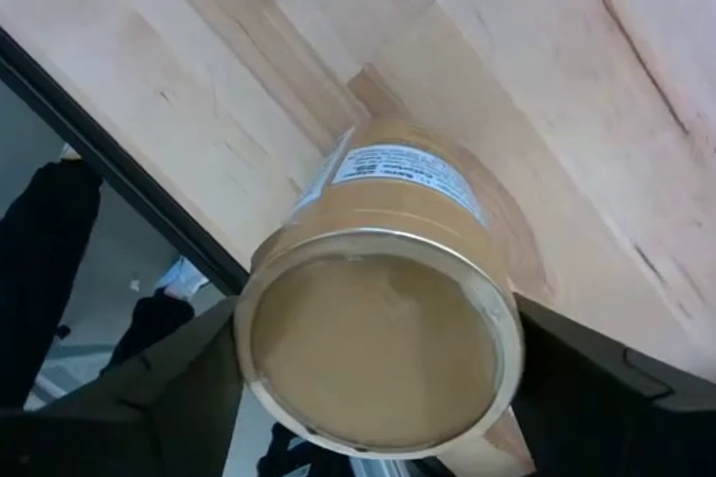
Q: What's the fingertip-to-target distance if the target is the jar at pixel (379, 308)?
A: ~21 mm
